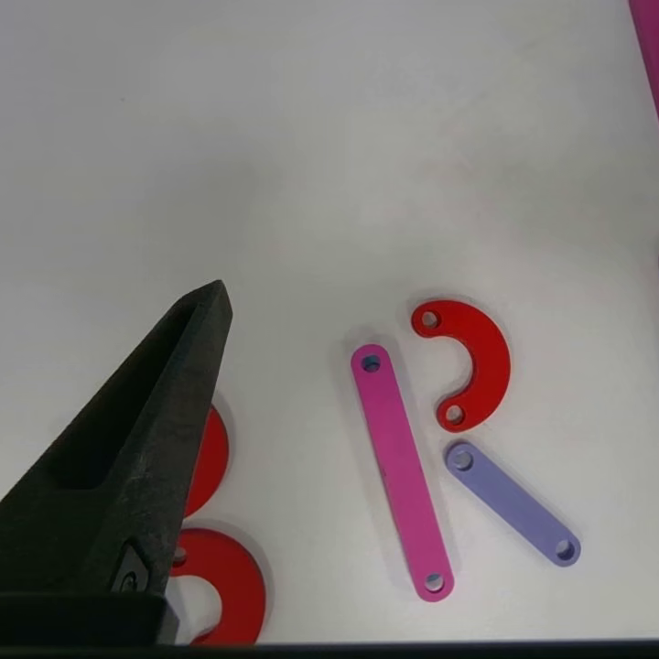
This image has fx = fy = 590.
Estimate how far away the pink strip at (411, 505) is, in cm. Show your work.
Real size ≈ 13.2 cm
Edge pixels: (365, 345), (438, 599)
Size in pixels = sqrt((438 - 365)^2 + (599 - 345)^2) = 264 px
Distance = focal length * real size / size in pixels = 590 * 13.2 / 264 = 29.5 cm
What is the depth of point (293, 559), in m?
0.293
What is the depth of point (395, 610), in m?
0.297
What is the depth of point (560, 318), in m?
0.320
